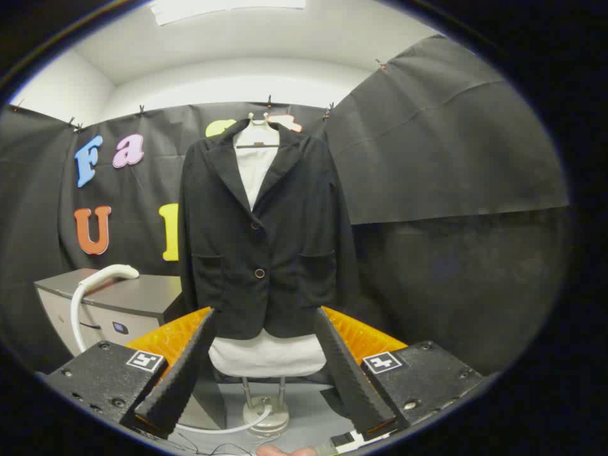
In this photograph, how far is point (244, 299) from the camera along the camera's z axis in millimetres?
432

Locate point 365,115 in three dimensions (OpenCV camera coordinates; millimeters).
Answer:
(289, -554, 729)

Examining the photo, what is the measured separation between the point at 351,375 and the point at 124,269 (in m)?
0.72

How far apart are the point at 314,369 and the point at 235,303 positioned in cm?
30.7

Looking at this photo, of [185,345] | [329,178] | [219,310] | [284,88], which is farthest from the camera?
[284,88]

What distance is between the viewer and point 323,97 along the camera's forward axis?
42.92 inches

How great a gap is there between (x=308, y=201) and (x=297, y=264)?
0.568 ft

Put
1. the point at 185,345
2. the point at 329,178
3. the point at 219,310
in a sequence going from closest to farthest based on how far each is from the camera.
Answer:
the point at 185,345 → the point at 219,310 → the point at 329,178

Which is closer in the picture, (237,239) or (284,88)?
(237,239)

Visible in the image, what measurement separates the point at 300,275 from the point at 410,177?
471 mm

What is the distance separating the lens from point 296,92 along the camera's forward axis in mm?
1033

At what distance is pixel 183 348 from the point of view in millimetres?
76

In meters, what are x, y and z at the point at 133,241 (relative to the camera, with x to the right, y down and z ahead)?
(-0.843, 0.076, 0.753)

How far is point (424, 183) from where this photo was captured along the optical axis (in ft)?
1.66

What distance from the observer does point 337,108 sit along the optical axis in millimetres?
934

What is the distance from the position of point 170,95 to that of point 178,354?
56.35 inches

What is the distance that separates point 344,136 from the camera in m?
0.92

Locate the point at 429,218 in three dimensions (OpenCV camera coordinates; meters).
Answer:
(0.363, -0.033, 0.501)

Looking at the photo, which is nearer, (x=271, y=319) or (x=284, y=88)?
(x=271, y=319)

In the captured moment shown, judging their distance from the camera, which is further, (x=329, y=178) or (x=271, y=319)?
(x=329, y=178)

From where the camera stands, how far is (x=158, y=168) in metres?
0.79

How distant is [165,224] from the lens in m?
0.81

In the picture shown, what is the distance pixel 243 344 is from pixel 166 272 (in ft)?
2.19
